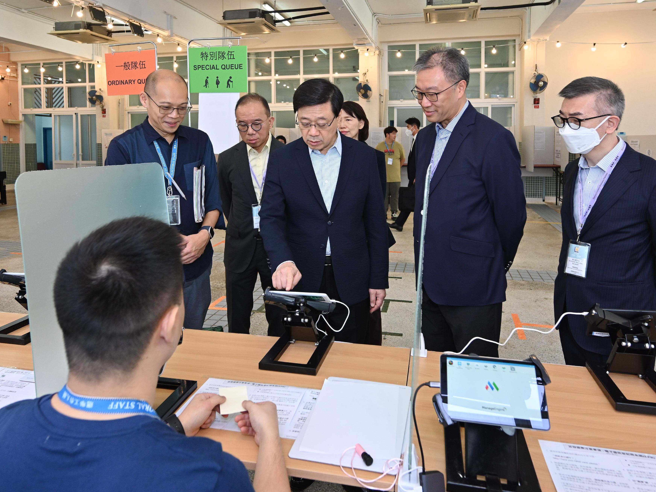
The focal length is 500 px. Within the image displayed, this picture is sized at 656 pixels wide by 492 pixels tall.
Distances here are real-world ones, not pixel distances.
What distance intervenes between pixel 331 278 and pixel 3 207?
38.8ft

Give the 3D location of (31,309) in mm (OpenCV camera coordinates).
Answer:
(-638, 136, 1074)

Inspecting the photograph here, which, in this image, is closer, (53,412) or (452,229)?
(53,412)

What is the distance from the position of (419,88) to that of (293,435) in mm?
1480

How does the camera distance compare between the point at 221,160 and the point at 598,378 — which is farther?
the point at 221,160

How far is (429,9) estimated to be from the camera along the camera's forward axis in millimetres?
7466

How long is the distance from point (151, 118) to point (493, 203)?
1.52m

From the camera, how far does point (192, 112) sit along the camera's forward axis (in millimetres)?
13107

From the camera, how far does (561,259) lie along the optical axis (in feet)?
6.65

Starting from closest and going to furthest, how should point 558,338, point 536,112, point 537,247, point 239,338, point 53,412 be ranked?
point 53,412
point 239,338
point 558,338
point 537,247
point 536,112

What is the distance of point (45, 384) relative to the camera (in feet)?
3.77

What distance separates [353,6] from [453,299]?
754 centimetres

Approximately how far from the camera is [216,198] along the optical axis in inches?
96.5

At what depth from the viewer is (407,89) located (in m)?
12.2

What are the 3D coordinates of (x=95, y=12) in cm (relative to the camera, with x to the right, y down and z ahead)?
(-332, -333, 712)

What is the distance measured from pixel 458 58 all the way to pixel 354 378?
4.43 feet

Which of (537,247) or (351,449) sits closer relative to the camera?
(351,449)

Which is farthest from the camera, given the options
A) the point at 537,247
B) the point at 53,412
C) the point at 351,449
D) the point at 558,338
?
the point at 537,247

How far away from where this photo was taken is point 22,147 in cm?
1490

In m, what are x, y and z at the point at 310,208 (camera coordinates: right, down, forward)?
(-0.08, -0.16, 2.17)

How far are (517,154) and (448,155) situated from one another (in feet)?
0.89

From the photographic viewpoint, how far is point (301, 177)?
2.17 meters

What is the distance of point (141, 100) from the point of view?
2093 mm
